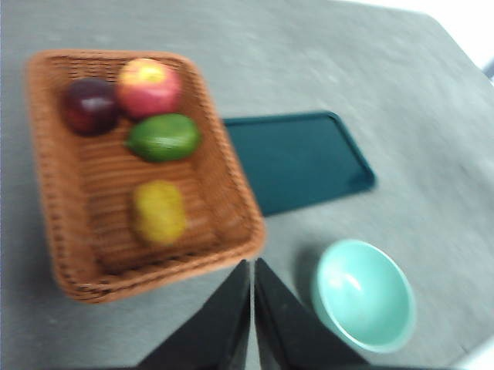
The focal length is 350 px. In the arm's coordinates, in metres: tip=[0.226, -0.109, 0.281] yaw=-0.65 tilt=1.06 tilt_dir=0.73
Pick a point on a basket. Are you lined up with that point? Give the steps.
Basket: at (89, 175)
Spot straight below the gripper: below the picture
Gap right in the picture ≈ -0.114 m
Gap up in the picture ≈ 0.197 m
Picture right, in the arm's axes = (cos(yaw), sin(yaw)) = (cos(-0.65), sin(-0.65)) = (0.796, -0.605)
Picture up, in the arm's axes = (-sin(yaw), cos(yaw)) = (0.605, 0.796)
Move = gap right × picture right + gap up × picture up = -0.114 × (0.796, -0.605) + 0.197 × (0.605, 0.796) = (0.028, 0.226) m
Target = tip + move = (0.226, -0.109) + (0.028, 0.226) = (0.254, 0.117) m
Length of the move = √(0.028² + 0.226²) = 0.228 m
Lined up (within 0.02 m)? 0.228 ≥ 0.02, so no
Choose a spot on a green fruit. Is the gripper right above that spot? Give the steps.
Green fruit: at (162, 138)
Spot straight below the gripper: below the picture
Gap right in the picture ≈ -0.046 m
Gap up in the picture ≈ 0.233 m
Picture right, in the arm's axes = (cos(yaw), sin(yaw)) = (cos(-0.65), sin(-0.65)) = (0.796, -0.605)
Picture up, in the arm's axes = (-sin(yaw), cos(yaw)) = (0.605, 0.796)
Move = gap right × picture right + gap up × picture up = -0.046 × (0.796, -0.605) + 0.233 × (0.605, 0.796) = (0.104, 0.213) m
Target = tip + move = (0.226, -0.109) + (0.104, 0.213) = (0.330, 0.104) m
Length of the move = √(0.104² + 0.213²) = 0.237 m
Lined up (within 0.02 m)? 0.237 ≥ 0.02, so no
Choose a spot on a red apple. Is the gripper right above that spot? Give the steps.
Red apple: at (148, 85)
Spot straight below the gripper: below the picture
Gap right in the picture ≈ -0.073 m
Gap up in the picture ≈ 0.285 m
Picture right, in the arm's axes = (cos(yaw), sin(yaw)) = (cos(-0.65), sin(-0.65)) = (0.796, -0.605)
Picture up, in the arm's axes = (-sin(yaw), cos(yaw)) = (0.605, 0.796)
Move = gap right × picture right + gap up × picture up = -0.073 × (0.796, -0.605) + 0.285 × (0.605, 0.796) = (0.114, 0.271) m
Target = tip + move = (0.226, -0.109) + (0.114, 0.271) = (0.340, 0.162) m
Length of the move = √(0.114² + 0.271²) = 0.294 m
Lined up (within 0.02 m)? 0.294 ≥ 0.02, so no
